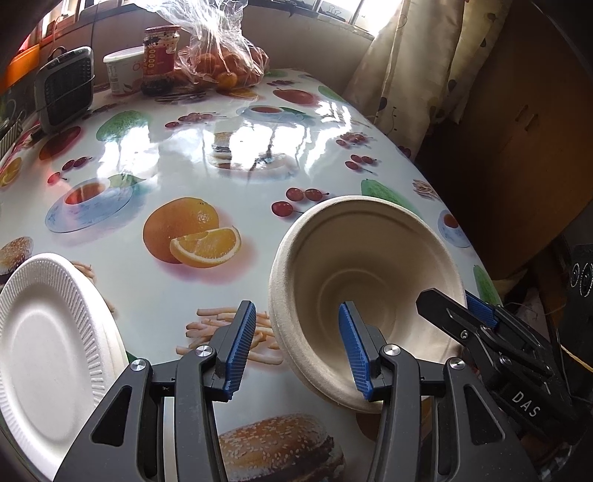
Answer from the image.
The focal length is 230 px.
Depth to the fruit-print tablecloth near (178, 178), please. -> 19.0 centimetres
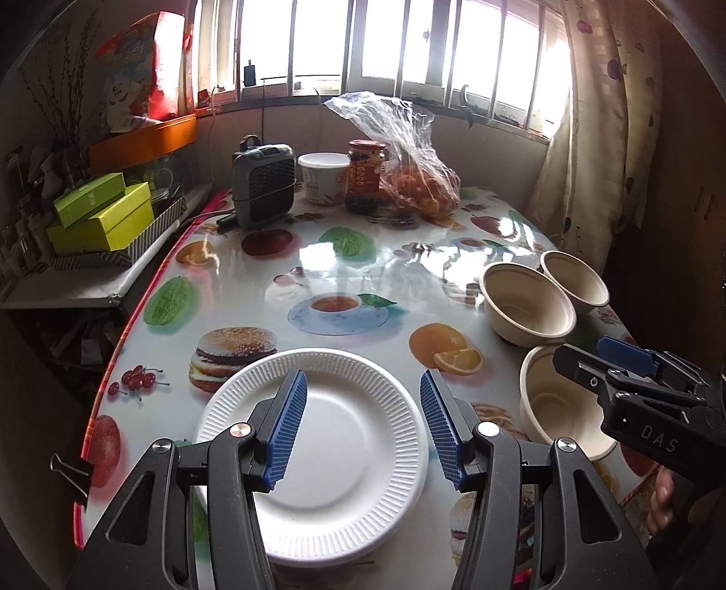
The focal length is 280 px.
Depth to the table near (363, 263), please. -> 38.3 centimetres
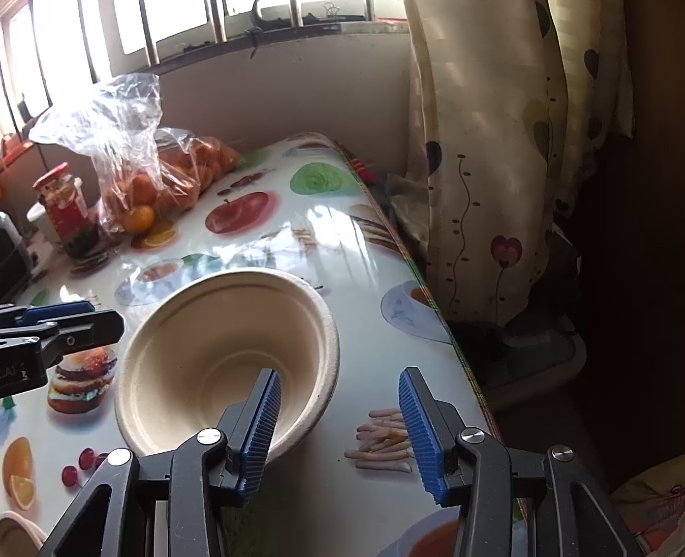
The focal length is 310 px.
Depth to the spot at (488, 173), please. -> 32.9 centimetres
